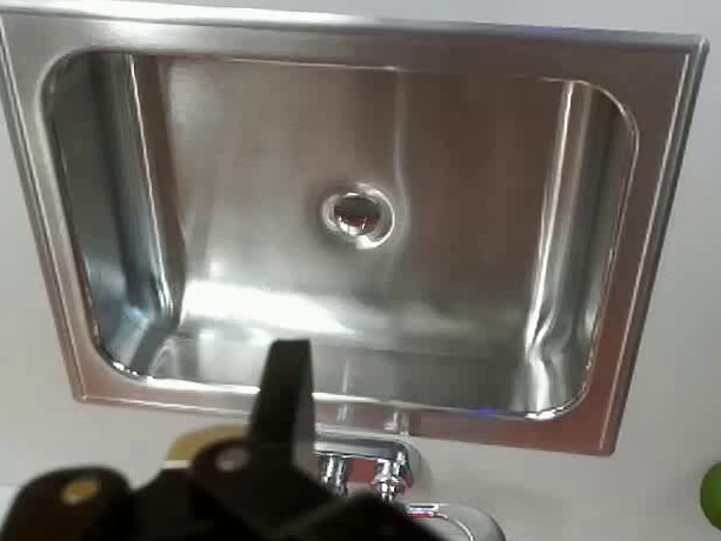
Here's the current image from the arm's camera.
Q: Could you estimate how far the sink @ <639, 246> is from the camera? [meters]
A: 0.616
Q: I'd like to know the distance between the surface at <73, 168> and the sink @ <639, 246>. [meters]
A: 0.436
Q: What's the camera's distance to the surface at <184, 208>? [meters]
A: 0.775
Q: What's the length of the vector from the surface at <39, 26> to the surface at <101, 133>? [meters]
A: 0.126
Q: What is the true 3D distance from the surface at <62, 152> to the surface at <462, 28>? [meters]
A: 0.322
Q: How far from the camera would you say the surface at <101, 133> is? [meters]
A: 0.705
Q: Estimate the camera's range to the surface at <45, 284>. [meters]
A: 0.721
